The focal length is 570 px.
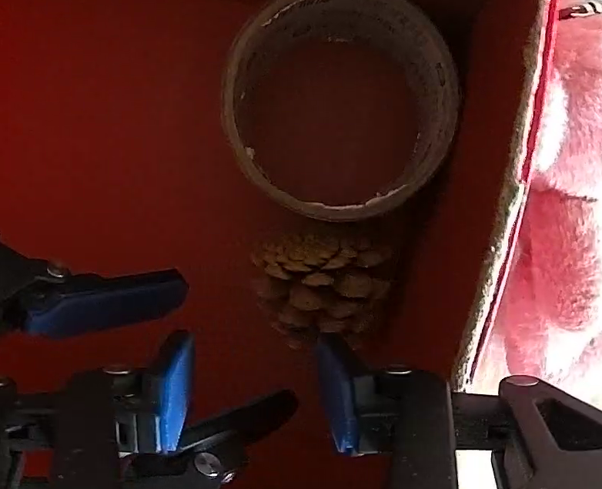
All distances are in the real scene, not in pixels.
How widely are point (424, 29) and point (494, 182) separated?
0.284ft

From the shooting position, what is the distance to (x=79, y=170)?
0.25 metres

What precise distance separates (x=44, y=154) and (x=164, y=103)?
0.07 m

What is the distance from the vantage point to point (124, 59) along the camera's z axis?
9.79 inches

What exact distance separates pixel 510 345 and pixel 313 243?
88 mm

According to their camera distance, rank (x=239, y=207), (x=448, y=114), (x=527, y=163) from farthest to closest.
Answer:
(x=239, y=207)
(x=448, y=114)
(x=527, y=163)

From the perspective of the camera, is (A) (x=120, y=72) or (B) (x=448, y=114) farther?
(A) (x=120, y=72)

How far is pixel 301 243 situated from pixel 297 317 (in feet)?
0.09

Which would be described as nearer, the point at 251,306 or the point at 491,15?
the point at 491,15

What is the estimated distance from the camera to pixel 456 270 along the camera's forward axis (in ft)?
0.47

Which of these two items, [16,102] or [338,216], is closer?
[338,216]

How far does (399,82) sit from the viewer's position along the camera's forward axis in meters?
0.24

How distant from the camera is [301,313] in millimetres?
211

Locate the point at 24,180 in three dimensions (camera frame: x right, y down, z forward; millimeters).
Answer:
(-133, -30, 253)

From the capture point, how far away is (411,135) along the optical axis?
0.24 m

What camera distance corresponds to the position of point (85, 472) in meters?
0.06

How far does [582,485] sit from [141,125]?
0.767 ft

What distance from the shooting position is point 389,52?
0.760 ft

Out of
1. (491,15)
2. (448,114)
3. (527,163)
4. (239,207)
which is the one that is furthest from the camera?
(239,207)

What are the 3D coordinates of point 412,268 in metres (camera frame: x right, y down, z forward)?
(0.039, 0.009, 0.202)

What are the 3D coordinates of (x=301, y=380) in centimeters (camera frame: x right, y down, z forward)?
(0.1, 6.0, 24.9)

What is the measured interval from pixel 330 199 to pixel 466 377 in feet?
0.45

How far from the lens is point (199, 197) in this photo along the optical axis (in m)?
0.25
